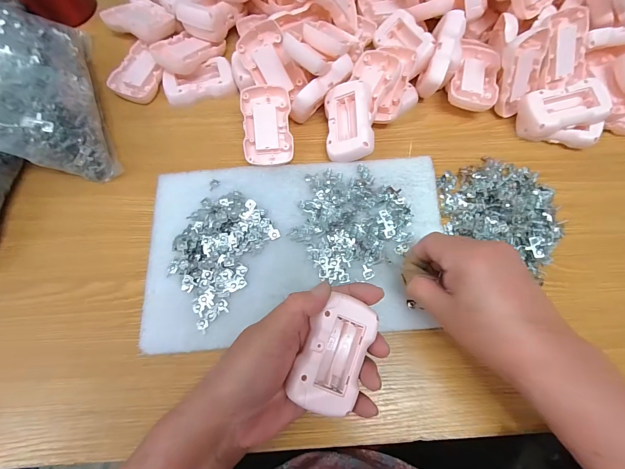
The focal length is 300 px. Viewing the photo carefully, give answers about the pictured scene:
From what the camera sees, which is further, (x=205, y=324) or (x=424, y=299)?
(x=205, y=324)

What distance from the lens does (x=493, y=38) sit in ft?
1.346

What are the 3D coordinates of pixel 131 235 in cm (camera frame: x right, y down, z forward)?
(-20.1, 0.1, 33.5)

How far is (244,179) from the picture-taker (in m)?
0.332

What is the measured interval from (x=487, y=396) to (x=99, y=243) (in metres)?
0.418

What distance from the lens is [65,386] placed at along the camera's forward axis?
273mm

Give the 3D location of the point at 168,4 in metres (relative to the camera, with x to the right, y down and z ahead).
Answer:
(-0.186, -0.296, 0.388)

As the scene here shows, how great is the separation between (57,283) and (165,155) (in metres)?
0.172

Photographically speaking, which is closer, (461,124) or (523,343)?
(523,343)

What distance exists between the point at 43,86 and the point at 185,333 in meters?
0.281

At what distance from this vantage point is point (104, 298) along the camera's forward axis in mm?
294

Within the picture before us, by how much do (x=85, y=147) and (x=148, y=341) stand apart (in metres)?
0.207

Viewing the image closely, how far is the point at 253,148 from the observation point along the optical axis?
13.35 inches

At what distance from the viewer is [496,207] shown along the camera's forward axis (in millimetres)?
316

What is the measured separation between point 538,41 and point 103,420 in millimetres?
590

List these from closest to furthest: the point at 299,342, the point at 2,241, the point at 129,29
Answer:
the point at 299,342
the point at 2,241
the point at 129,29

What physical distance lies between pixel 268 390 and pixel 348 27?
1.393 ft

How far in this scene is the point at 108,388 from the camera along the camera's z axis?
0.910ft

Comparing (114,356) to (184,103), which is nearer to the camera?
(114,356)

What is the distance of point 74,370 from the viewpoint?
27.7cm

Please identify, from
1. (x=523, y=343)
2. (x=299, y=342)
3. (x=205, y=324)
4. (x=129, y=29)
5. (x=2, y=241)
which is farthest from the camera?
(x=129, y=29)

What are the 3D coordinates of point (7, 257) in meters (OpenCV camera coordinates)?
(-0.319, 0.024, 0.316)

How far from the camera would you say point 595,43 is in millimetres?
365
